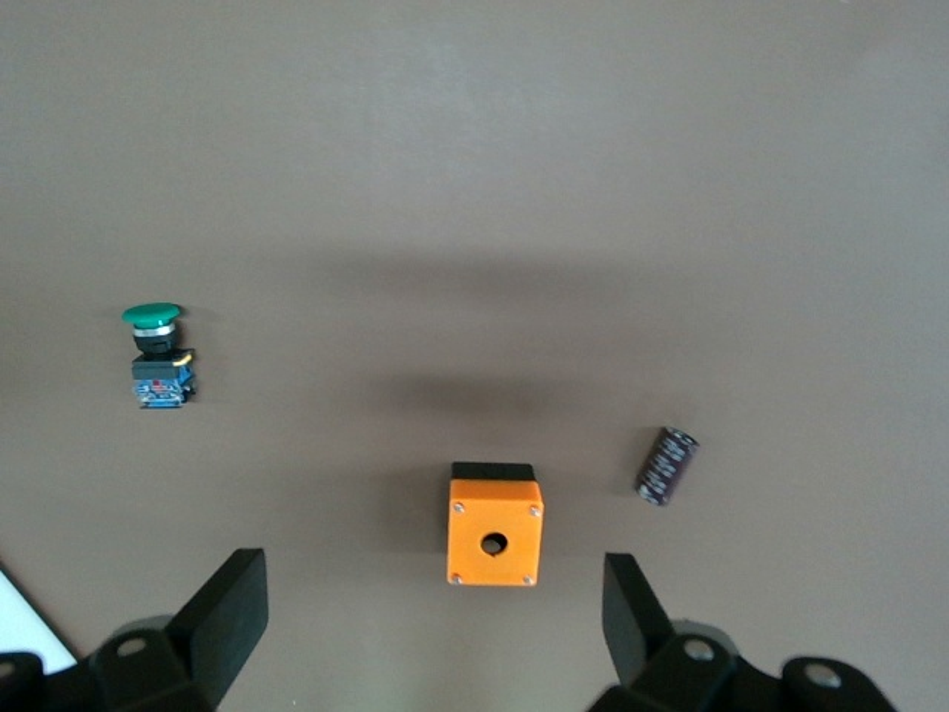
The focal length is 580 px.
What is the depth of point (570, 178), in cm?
42.8
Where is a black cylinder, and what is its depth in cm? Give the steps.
Position in the image: (666, 465)
Endpoints: (646, 498), (682, 432)
Size in pixels = sqrt((682 - 646)**2 + (498 - 432)**2) = 75 px
Physical size ~ 6.4 cm
Distance = focal length * physical size / size in pixels = 580 * 6.4 / 75 = 49.5 cm
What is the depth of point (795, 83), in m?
0.412
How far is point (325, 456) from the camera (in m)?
0.492
